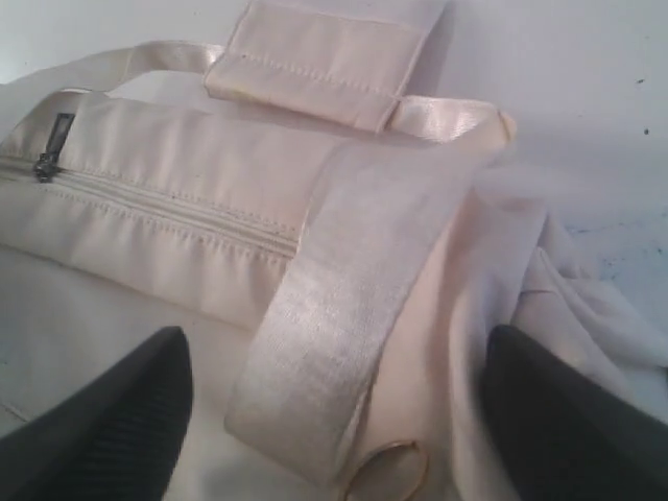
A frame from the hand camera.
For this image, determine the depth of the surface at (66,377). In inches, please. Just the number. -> 8.4
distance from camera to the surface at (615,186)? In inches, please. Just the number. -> 8.6
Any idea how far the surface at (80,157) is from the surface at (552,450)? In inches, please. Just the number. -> 8.8
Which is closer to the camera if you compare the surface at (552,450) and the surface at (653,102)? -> surface at (552,450)
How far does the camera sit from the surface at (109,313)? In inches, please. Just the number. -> 8.6
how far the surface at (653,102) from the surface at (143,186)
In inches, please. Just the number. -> 8.6
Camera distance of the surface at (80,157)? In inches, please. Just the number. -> 9.3
